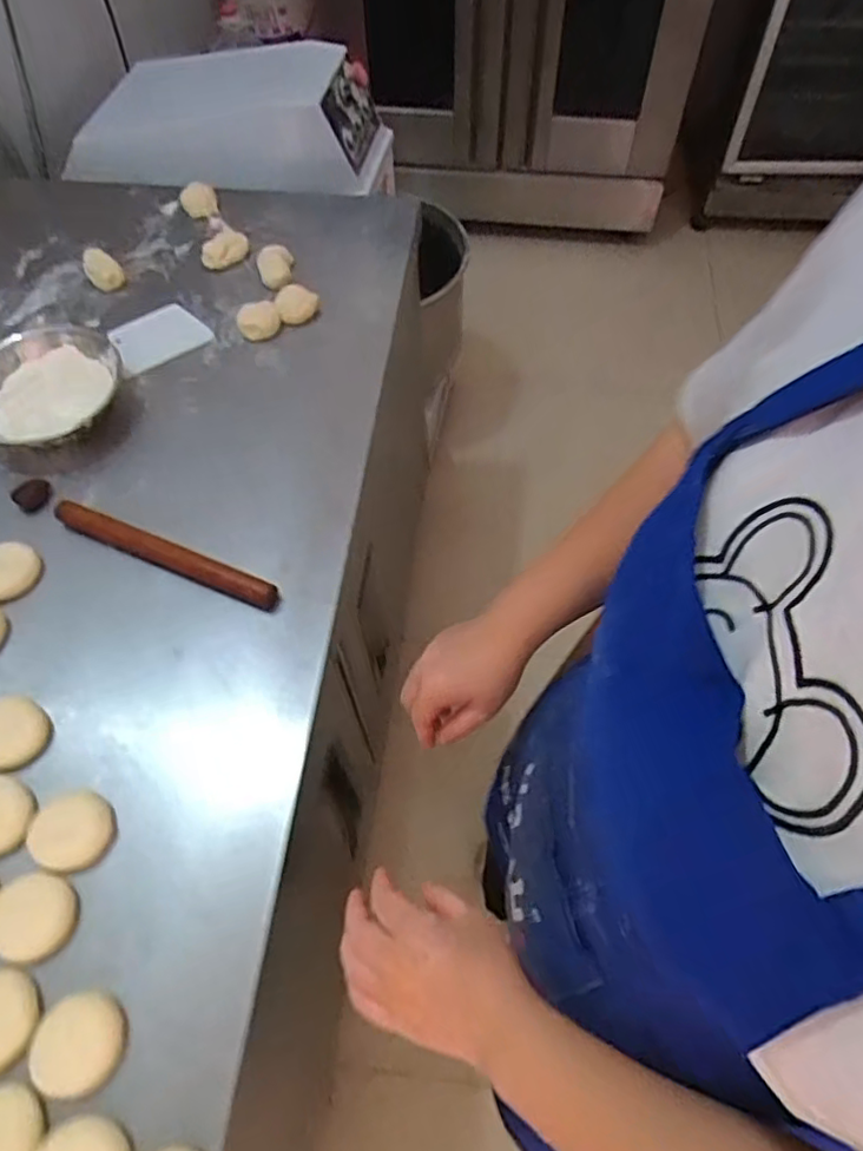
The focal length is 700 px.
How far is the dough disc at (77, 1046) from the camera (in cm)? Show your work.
Edges: (77, 993), (77, 1099)
True size ≈ 8.2 cm
Size in pixels = 1099 - 993 = 106 px
Distance from the camera = focal length × true size / size in pixels = 700 × 8.2 / 106 = 54.2 cm
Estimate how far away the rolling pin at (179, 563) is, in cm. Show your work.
Edges: (54, 508), (279, 602)
True size ≈ 26.7 cm
Size in pixels = √((279 - 54)² + (602 - 508)²) = 244 px
Distance from the camera = focal length × true size / size in pixels = 700 × 26.7 / 244 = 76.6 cm
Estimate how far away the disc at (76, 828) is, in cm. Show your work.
Edges: (27, 833), (116, 833)
True size ≈ 8.0 cm
Size in pixels = 116 - 27 = 89 px
Distance from the camera = focal length × true size / size in pixels = 700 × 8.0 / 89 = 62.9 cm
